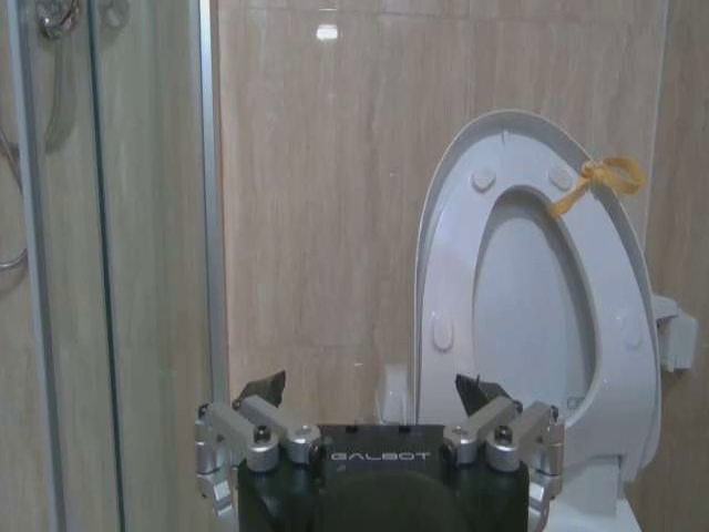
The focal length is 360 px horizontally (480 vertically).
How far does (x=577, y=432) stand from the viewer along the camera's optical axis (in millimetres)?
560

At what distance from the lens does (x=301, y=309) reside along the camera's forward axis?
0.886m

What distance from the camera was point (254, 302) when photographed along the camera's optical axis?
882mm

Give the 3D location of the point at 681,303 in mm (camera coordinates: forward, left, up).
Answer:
(807, -740, -47)

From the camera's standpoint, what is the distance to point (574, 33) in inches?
33.19

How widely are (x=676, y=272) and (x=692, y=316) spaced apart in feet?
0.275

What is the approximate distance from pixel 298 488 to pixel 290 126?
78.7cm

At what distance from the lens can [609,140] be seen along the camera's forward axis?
0.869 meters

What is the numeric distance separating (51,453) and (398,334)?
0.664 m

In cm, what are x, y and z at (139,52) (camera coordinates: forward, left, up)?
(68.0, 41.3, 31.8)

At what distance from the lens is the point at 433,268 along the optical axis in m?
0.563

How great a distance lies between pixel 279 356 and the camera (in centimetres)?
89.3

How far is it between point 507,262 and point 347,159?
16.37 inches

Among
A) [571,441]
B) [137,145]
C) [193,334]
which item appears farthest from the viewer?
[193,334]

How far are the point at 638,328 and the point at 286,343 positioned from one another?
70.2 cm

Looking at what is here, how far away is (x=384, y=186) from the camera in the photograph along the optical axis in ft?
2.830

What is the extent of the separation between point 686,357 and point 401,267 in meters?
0.637

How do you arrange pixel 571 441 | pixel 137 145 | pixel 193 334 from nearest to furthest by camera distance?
pixel 571 441 → pixel 137 145 → pixel 193 334

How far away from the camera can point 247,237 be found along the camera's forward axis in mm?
871

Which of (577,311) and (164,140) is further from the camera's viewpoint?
(164,140)

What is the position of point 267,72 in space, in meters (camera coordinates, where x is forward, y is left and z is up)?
(0.841, 0.209, 0.356)

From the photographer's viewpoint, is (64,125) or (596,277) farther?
(64,125)
